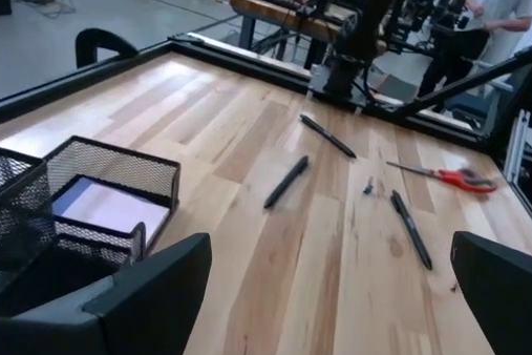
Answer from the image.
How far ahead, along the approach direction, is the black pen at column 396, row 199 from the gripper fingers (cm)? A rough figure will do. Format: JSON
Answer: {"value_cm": 35}
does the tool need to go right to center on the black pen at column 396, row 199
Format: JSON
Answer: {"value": true}
